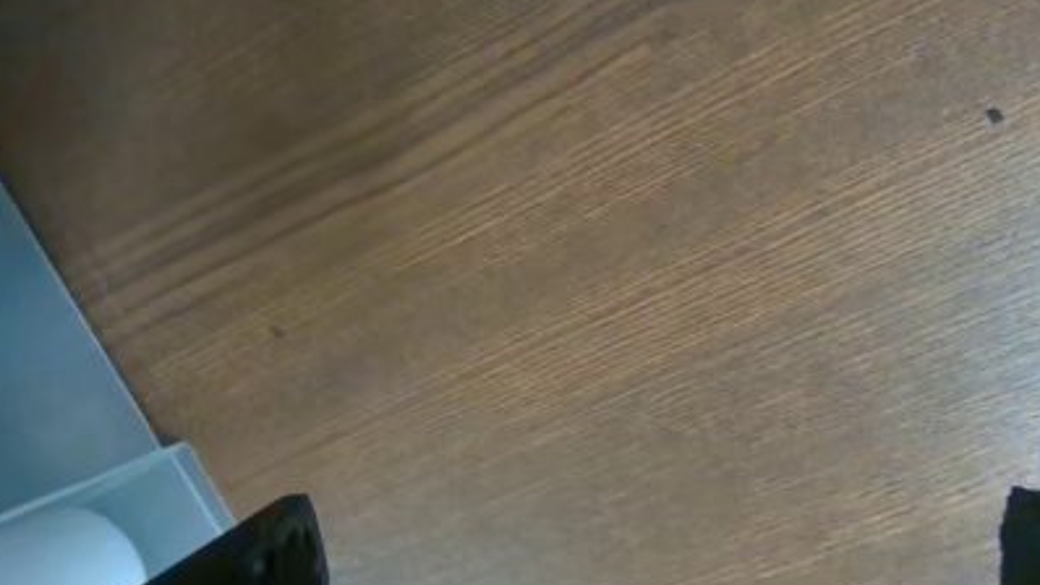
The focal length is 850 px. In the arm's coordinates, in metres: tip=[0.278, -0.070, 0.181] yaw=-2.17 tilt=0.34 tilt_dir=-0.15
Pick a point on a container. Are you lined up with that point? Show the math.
Container: pixel (9, 505)
Spot straight below the gripper: (732, 267)
Gap right in the image ≈ -0.289 m
Gap up in the image ≈ -0.108 m
Image right, in the arm's axes = (cos(yaw), sin(yaw)) = (cos(-2.17), sin(-2.17)) = (-0.564, -0.826)
Image up, in the arm's axes = (-sin(yaw), cos(yaw)) = (0.826, -0.564)
Move = gap right · image right + gap up · image up = -0.289 · (-0.564, -0.826) + (-0.108) · (0.826, -0.564) = (0.074, 0.300) m
New position = tip + move = (0.278, -0.070) + (0.074, 0.300) = (0.352, 0.230) m
Length of the move = √(0.074² + 0.300²) = 0.309 m
Lined up (within 0.02 m)? 0.309 ≥ 0.02, so no
